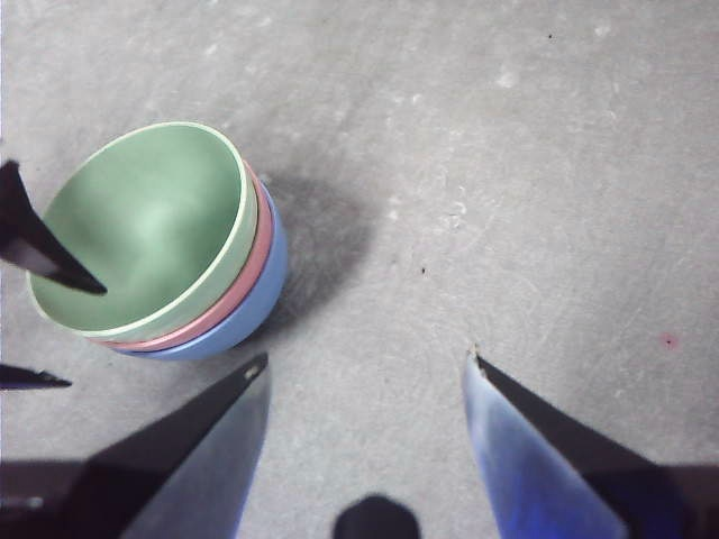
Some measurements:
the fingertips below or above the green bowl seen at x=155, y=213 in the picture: below
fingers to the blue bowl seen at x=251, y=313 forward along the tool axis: 17.5 cm
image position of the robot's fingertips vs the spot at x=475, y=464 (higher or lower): higher
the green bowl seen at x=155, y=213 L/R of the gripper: left
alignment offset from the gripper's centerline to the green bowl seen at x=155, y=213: 15.9 cm left and 2.8 cm down
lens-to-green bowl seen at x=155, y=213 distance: 38.1 cm
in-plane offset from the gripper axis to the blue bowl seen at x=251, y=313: 7.4 cm left and 7.2 cm down
